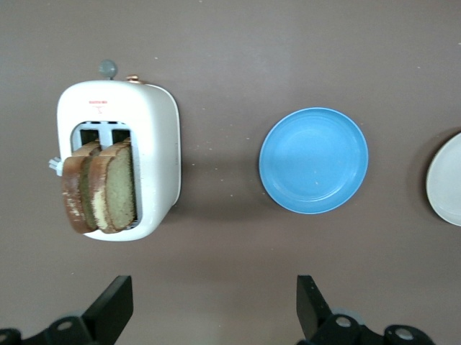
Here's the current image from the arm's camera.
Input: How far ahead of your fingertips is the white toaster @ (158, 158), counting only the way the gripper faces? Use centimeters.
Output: 22.2 centimeters
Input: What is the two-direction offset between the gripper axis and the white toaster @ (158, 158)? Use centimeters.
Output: Left 9.1 centimeters, up 6.6 centimeters
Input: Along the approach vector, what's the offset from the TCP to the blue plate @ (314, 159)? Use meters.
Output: 0.369 meters
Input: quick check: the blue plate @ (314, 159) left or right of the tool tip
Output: Right
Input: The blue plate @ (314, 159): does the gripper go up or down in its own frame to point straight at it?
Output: Up
